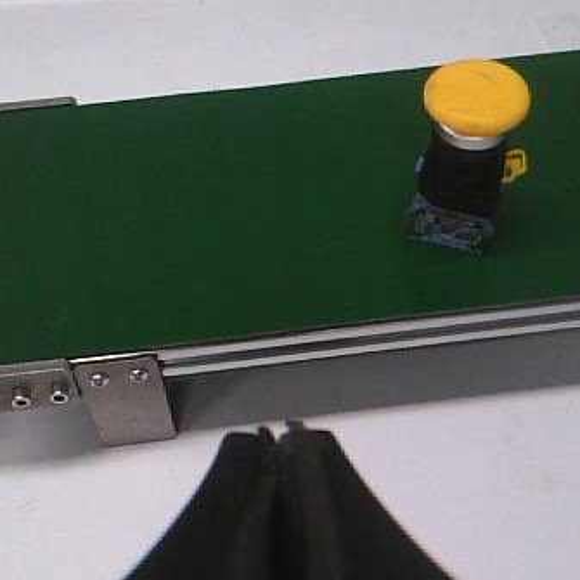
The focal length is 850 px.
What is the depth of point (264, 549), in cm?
9.0
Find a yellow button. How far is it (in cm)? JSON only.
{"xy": [476, 97], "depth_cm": 31.7}
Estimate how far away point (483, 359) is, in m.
0.41
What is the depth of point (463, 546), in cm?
35.6
